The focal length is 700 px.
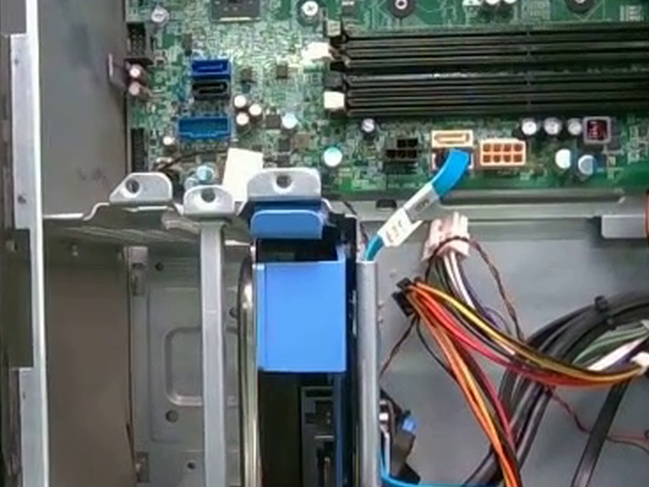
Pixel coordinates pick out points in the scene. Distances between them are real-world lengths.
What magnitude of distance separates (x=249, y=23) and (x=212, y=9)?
0.017 m

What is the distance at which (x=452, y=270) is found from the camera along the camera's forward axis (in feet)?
0.972

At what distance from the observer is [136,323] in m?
0.316

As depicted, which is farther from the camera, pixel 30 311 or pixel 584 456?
pixel 584 456

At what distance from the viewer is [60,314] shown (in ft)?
0.754

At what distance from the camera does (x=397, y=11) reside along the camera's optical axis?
0.309 metres

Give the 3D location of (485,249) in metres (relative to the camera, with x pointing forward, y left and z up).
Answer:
(0.316, -0.071, -0.003)

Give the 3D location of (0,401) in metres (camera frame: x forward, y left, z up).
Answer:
(0.148, 0.072, -0.035)

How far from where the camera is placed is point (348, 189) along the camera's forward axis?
12.07 inches

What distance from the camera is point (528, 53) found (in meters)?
0.304

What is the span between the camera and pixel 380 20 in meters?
0.309

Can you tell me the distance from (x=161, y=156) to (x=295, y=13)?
0.279 feet

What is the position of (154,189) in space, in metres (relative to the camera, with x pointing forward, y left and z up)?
(0.165, 0.041, 0.013)

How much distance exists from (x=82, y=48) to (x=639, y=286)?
253 millimetres

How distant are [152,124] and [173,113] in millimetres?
10

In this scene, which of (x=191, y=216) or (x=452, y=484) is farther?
(x=452, y=484)

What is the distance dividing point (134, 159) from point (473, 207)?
15.0 cm

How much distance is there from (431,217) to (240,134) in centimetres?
9.1

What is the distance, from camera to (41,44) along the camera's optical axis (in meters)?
0.225

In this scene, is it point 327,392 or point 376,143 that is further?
point 376,143

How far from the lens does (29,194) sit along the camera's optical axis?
156mm
